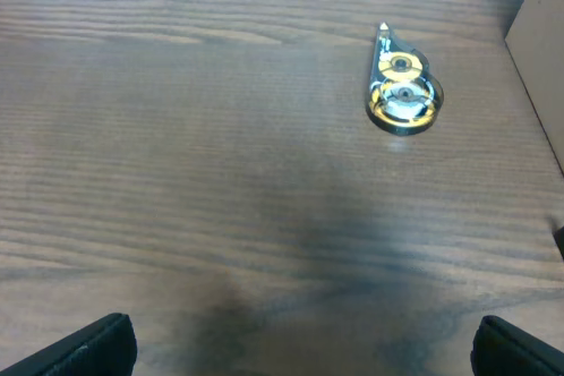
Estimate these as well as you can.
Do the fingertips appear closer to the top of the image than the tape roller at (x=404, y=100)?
no
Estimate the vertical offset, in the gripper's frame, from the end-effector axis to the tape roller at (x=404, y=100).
3.0 centimetres up
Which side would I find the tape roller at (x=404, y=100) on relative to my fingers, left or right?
right
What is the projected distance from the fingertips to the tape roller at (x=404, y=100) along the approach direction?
16.2 centimetres
